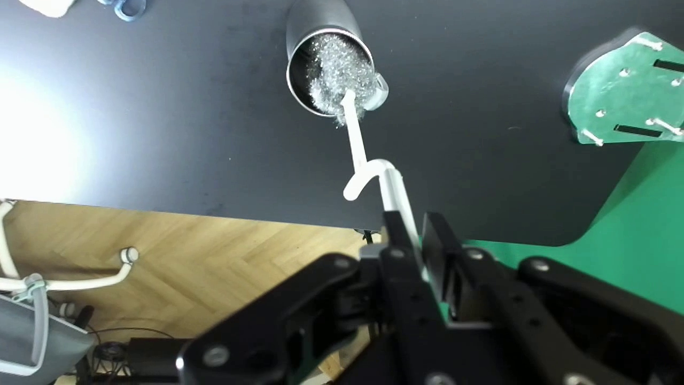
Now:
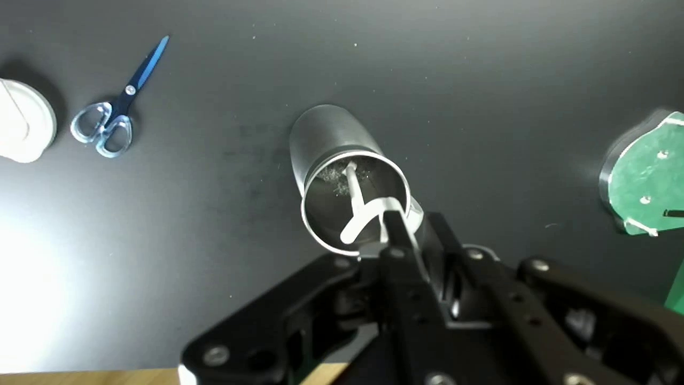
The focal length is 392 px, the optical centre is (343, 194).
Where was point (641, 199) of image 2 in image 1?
[597, 112]
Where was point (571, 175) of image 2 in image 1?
[539, 83]
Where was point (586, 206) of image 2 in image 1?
[548, 113]
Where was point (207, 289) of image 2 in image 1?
[210, 150]
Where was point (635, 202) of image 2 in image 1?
[591, 114]
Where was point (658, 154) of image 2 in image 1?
[621, 71]
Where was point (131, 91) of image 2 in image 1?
out of view
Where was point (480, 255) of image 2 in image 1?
on the gripper
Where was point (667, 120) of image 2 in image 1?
[635, 39]
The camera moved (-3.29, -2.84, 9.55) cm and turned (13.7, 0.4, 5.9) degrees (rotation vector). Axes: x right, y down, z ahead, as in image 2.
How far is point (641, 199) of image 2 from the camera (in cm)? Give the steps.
In image 1: (597, 112)
Lens distortion: small
Corrected for the turn = (597, 112) rotated by (-13.7, -0.4, -5.9) degrees = (581, 182)
Parallax in x = 581 − 641 = -60 px
Pixels from centre = 581 − 343 = 238 px
Depth = (focal length × move right − pixels from centre × move ahead) / parallax = (392 × (-3.29) − 238 × 9.55) / (-60) = (-1289.68 − 2272.9) / (-60) = -3562.58 / (-60) = 59.4 cm
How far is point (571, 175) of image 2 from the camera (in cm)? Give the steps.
In image 1: (539, 83)
Lens distortion: small
Corrected for the turn = (539, 83) rotated by (-13.7, -0.4, -5.9) degrees = (520, 161)
Parallax in x = 520 − 571 = -51 px
Pixels from centre = 520 − 343 = 177 px
Depth = (focal length × move right − pixels from centre × move ahead) / parallax = (392 × (-3.29) − 177 × 9.55) / (-51) = (-1289.68 − 1690.35) / (-51) = -2980.03 / (-51) = 58.4 cm
